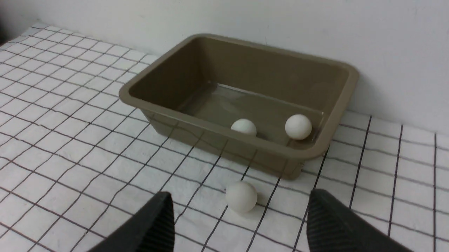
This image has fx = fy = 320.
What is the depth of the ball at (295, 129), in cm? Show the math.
True span ≈ 3.8 cm
Opposite edges: (289, 136), (307, 118)
Span in the image = sqrt((307 - 289)^2 + (136 - 118)^2) = 25 px
Distance from the camera = focal length * true span / span in the image = 320 * 3.8 / 25 = 48.6 cm
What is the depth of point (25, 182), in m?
0.461
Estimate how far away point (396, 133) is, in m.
0.502
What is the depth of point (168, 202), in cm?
10.7
